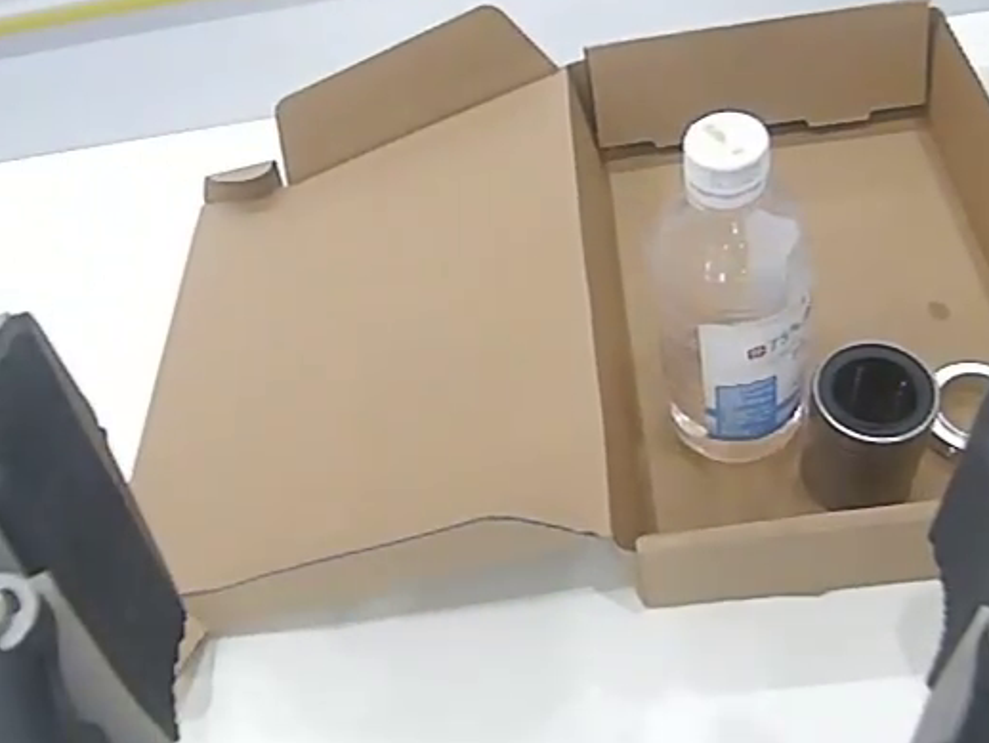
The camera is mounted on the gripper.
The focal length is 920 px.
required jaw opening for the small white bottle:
5.9 centimeters
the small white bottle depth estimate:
34.1 centimeters
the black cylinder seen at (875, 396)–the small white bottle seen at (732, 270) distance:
9.8 centimeters
